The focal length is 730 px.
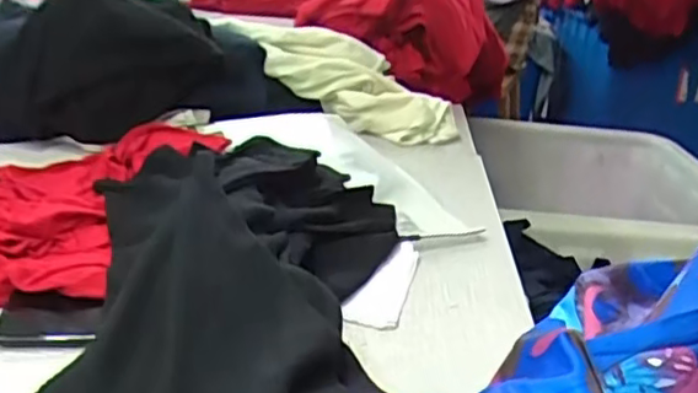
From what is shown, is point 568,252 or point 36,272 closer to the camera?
point 36,272

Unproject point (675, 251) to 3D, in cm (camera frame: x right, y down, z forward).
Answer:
(67.7, 11.3, 152.2)

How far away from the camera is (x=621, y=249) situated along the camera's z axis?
1.471m

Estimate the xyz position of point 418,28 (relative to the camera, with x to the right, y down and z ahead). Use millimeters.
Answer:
(129, -310, 1358)

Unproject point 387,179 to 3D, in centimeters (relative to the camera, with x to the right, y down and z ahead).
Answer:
(5.3, -2.3, 101.4)

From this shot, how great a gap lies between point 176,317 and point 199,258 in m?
0.060

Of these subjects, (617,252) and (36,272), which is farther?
(617,252)

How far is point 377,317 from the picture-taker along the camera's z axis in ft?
2.286

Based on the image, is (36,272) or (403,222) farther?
(403,222)

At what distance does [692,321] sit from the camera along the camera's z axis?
0.898 feet

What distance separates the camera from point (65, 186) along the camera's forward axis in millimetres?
949

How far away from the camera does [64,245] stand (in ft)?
2.551

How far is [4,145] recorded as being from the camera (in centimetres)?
105.5

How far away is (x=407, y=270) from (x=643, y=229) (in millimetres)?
884

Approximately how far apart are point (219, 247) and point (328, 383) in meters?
0.148

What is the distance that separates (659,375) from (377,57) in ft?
3.555

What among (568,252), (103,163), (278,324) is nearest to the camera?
(278,324)

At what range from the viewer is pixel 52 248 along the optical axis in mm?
774

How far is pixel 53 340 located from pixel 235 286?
0.198m

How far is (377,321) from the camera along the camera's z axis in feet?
2.272

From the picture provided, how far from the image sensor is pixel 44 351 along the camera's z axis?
603 millimetres

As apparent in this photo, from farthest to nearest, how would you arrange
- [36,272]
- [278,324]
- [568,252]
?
[568,252] > [36,272] > [278,324]

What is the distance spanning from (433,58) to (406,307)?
2.592 ft
